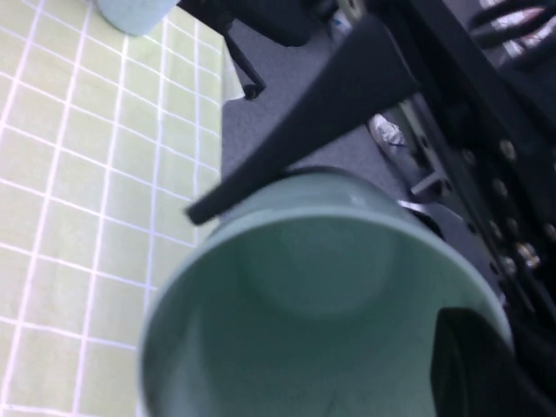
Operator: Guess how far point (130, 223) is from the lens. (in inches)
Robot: 16.3 inches
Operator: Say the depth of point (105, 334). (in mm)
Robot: 357 millimetres
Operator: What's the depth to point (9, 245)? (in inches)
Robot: 13.5 inches
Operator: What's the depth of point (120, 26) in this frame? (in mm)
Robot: 512 millimetres
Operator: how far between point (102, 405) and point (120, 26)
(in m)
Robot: 0.352 metres
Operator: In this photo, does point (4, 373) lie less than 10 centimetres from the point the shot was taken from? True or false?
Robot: false
